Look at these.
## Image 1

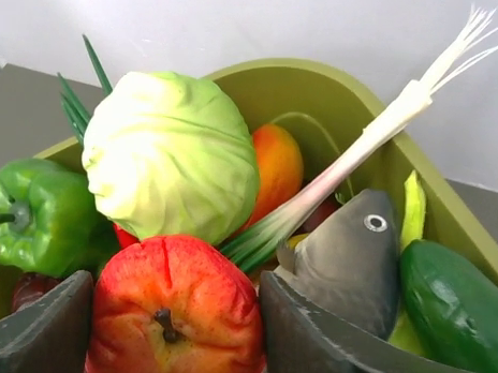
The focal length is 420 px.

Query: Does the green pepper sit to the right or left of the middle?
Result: left
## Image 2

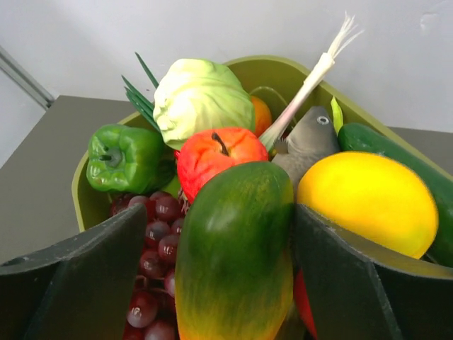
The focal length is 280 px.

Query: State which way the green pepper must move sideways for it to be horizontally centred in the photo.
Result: right
